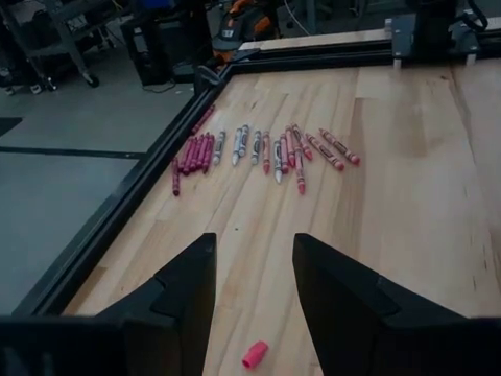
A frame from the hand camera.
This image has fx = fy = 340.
what's the forward distance to the pink crayon stub near <255, 354> from the fingertips along the gripper's pointing direction
Report lengths in cm. Leave out the unit.
10.8

How far apart are the jaw tips and the grey crayon near <257, 134>? Report lengths in cm. Leave out the unit.
41.3

